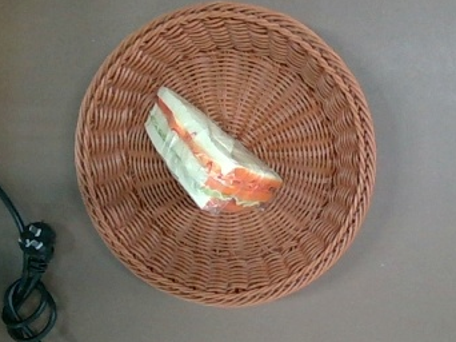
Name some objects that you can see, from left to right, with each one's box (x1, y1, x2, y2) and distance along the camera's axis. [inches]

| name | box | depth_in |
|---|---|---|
| brown wicker basket | [76, 3, 375, 307] | 20.5 |
| wrapped sandwich | [145, 87, 283, 212] | 17.1 |

